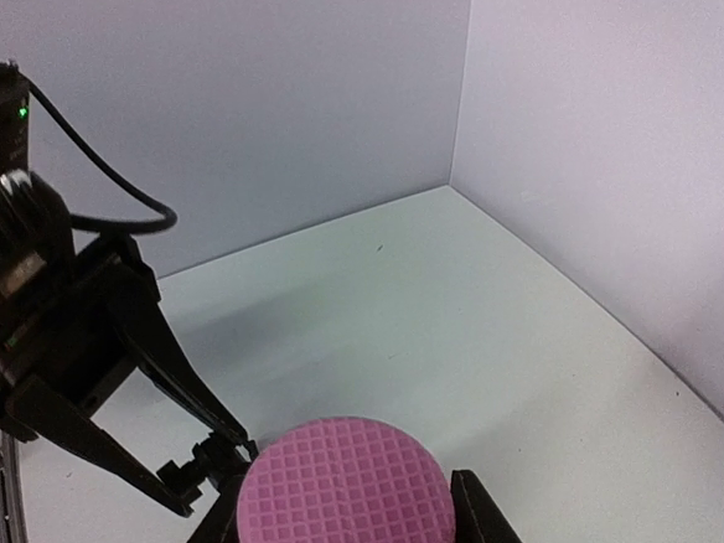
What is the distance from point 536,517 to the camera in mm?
308

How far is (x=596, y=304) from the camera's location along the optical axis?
1.657 ft

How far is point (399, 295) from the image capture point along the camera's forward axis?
0.512m

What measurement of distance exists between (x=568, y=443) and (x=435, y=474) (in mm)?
371

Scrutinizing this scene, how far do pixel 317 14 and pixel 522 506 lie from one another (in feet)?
1.810

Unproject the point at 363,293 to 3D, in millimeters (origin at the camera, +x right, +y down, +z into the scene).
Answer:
(2, 26, 516)

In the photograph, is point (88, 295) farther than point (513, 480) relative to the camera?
No

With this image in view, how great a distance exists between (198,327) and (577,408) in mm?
427

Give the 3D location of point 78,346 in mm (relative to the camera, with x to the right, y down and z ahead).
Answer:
(-112, 29, 142)

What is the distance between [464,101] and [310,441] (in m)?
0.649

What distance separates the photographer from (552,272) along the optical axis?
0.552 metres

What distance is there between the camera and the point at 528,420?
1.259ft

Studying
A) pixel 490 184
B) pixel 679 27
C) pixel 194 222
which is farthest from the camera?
pixel 490 184

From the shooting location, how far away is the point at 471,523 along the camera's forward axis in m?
0.064

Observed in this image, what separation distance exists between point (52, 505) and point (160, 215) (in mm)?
353

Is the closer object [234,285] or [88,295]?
[88,295]

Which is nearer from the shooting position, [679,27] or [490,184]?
[679,27]

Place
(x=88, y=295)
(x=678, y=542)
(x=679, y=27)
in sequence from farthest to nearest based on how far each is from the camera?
(x=679, y=27)
(x=678, y=542)
(x=88, y=295)

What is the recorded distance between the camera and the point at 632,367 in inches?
16.81

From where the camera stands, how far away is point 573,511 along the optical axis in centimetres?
30.9

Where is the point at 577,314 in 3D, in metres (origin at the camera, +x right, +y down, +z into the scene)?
(0.272, 0.053, 0.491)

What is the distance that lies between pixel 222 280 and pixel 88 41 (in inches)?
13.02

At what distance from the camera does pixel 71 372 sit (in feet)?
0.451
